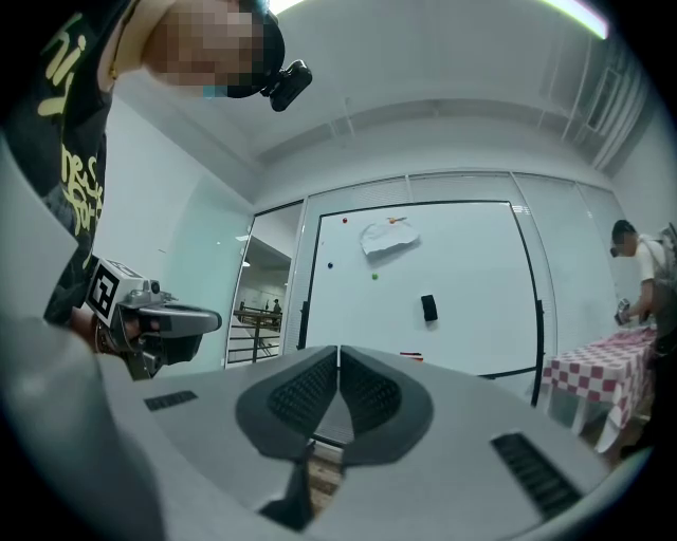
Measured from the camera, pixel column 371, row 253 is 82.4 centimetres away.
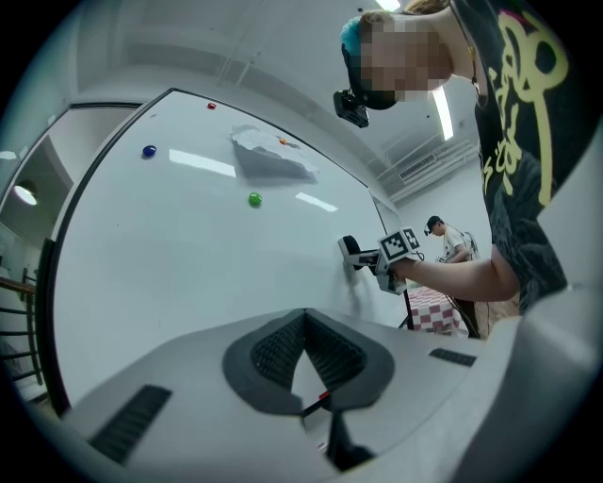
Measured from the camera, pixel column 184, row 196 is 20.4 centimetres away.
